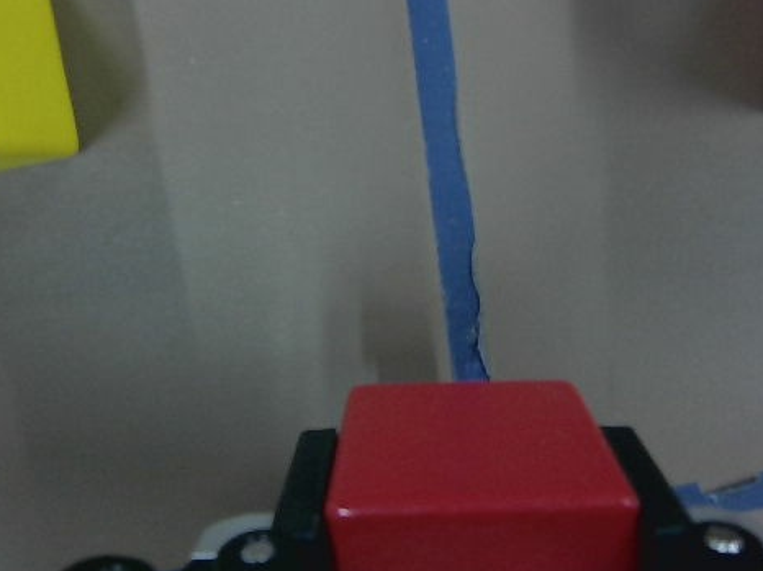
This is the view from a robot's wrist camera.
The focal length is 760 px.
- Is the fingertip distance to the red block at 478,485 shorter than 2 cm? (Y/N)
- N.
